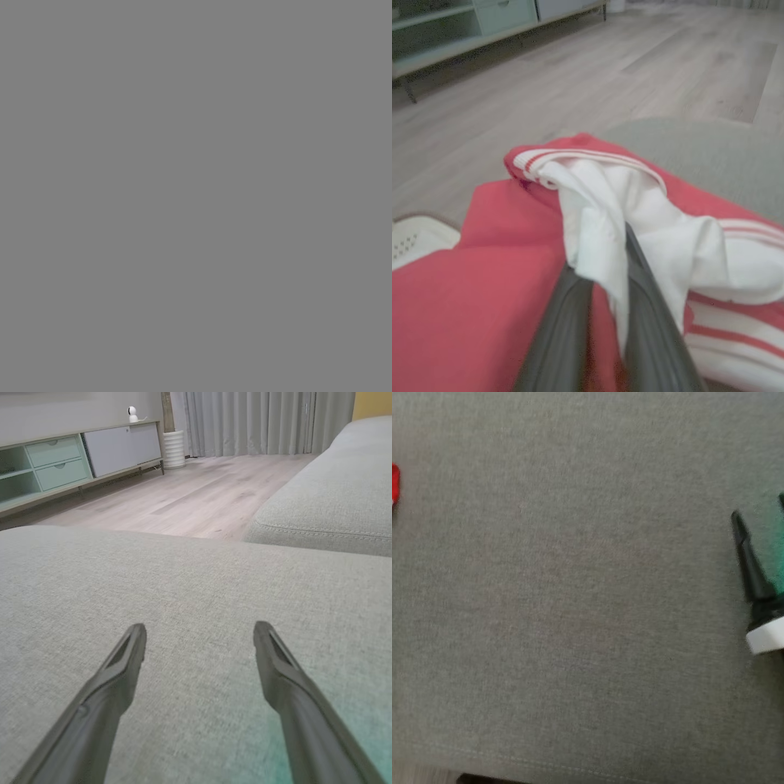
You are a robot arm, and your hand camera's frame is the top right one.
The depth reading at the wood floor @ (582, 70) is 1.53 metres.
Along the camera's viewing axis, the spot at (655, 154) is 0.25 metres out.
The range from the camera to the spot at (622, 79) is 1.38 metres.
